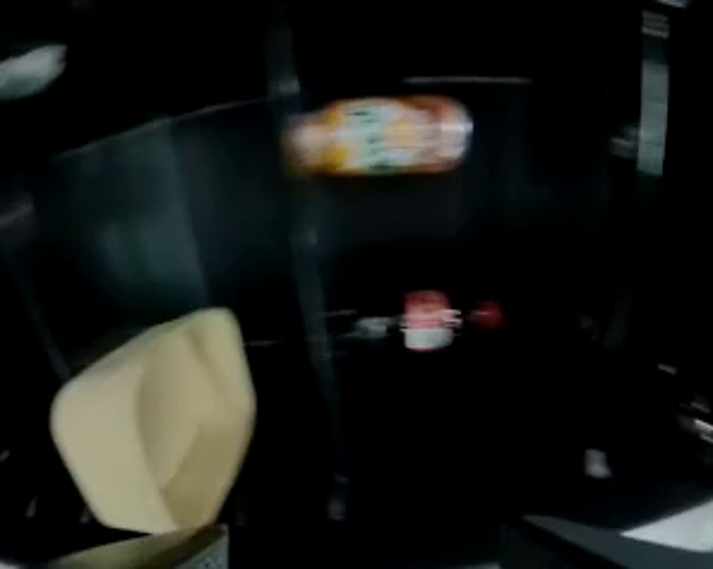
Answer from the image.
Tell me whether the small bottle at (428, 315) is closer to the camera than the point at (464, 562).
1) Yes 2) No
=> 2)
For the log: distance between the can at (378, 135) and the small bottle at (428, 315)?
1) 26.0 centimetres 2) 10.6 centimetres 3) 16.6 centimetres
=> 3)
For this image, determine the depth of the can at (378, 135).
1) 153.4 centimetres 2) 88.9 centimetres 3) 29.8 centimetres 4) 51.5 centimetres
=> 3)
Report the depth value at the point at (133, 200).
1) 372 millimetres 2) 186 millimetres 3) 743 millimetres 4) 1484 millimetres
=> 1)
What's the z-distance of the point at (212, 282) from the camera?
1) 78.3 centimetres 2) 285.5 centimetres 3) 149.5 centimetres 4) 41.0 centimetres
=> 4)
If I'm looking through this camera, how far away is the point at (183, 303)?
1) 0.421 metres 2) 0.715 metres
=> 1)
